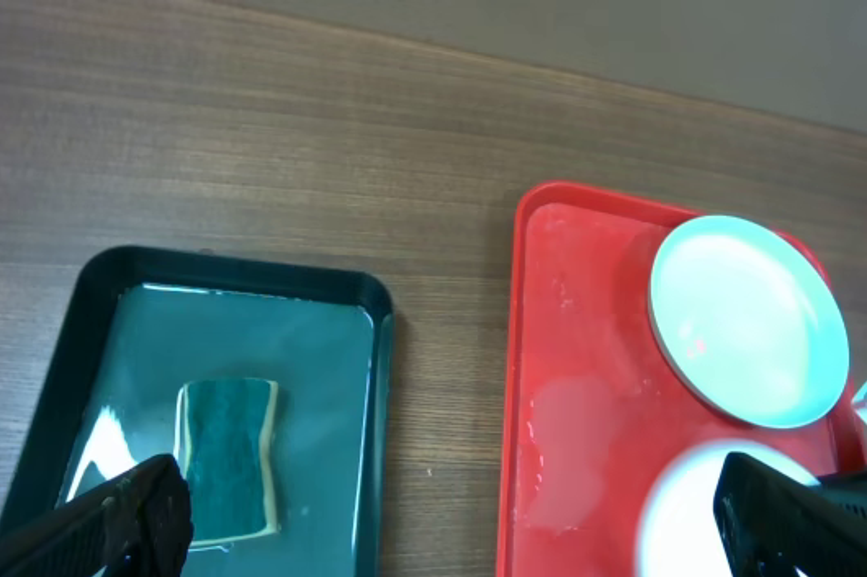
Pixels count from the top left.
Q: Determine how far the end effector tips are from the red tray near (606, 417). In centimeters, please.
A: 31.8 cm
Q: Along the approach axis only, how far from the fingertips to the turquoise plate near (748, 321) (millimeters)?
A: 324 mm
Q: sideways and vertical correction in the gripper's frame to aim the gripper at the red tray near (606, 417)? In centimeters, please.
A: 11.2 cm right, 17.8 cm down
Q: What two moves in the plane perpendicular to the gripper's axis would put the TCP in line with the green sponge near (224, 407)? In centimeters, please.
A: 13.2 cm left, 12.1 cm down
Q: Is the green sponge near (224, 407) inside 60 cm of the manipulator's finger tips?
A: Yep
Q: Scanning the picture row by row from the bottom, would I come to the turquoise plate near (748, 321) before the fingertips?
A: Nope
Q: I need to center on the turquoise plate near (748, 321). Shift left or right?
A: Right
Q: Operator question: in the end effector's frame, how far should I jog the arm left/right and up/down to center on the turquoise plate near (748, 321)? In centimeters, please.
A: 25.1 cm right, 14.5 cm down
